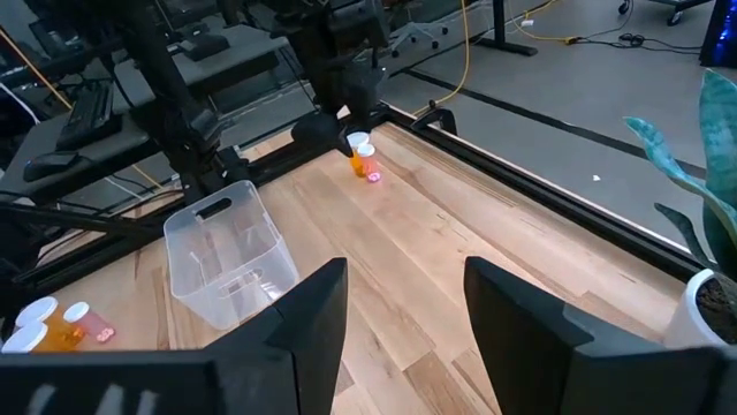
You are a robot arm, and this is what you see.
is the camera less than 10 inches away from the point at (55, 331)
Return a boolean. false
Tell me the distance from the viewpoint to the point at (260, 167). 29.2 inches
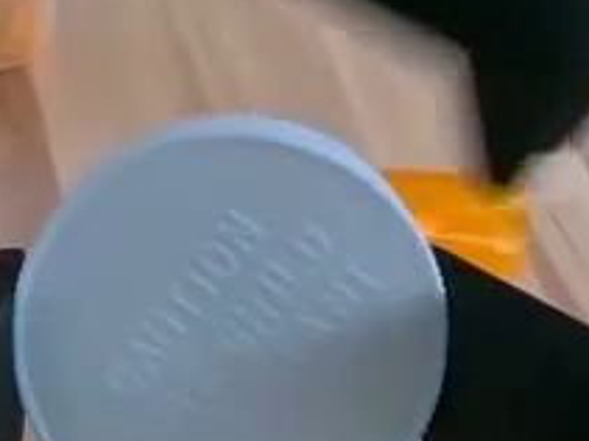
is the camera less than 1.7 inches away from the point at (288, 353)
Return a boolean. false
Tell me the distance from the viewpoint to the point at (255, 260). 3.6 inches
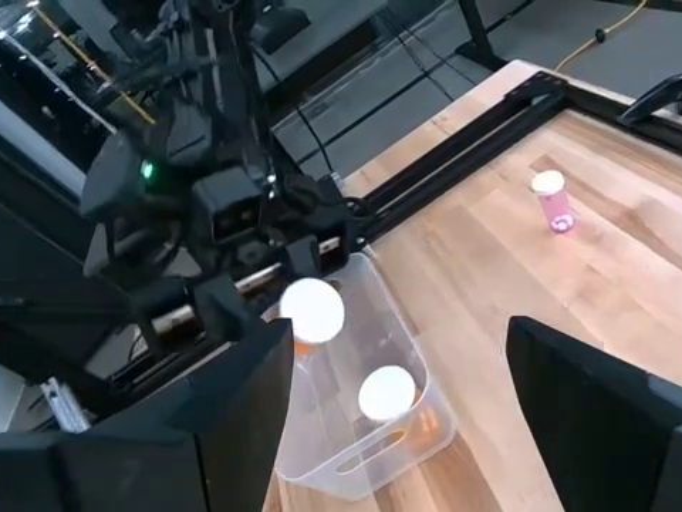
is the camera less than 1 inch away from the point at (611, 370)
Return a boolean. false
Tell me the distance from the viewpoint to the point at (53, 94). 125.8 inches
